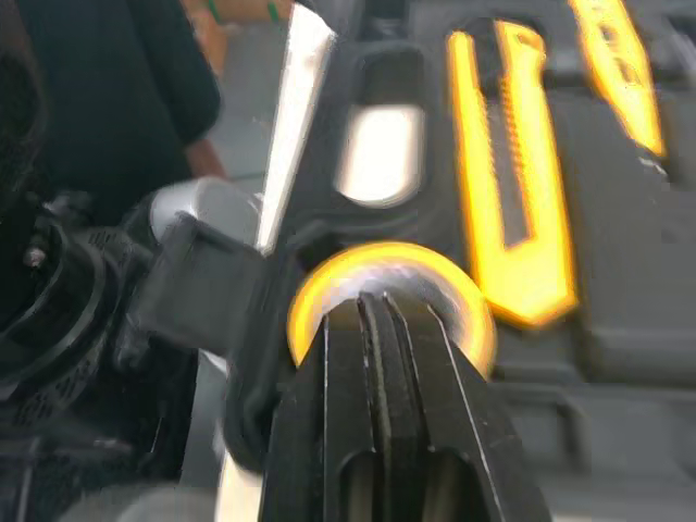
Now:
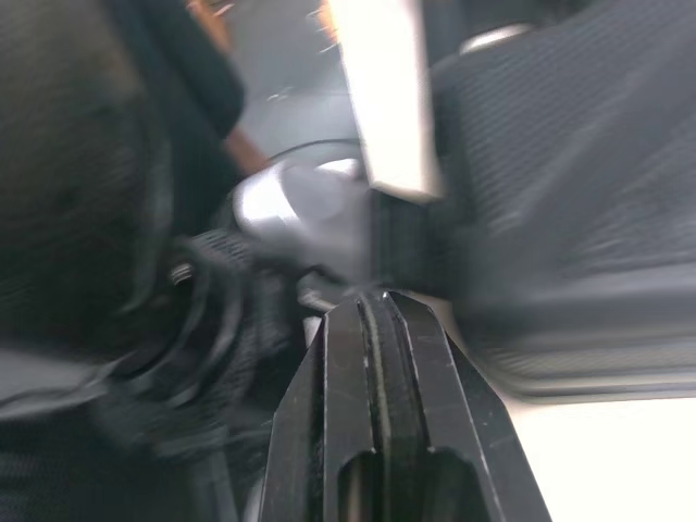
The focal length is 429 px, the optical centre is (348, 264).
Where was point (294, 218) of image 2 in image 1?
hidden
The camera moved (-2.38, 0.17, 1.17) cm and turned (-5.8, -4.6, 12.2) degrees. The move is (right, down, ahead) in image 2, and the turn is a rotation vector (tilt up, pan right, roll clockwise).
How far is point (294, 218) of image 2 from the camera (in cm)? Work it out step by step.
Same point in image 1: hidden, so can't triangulate
Estimated depth ≈ 32.7 cm
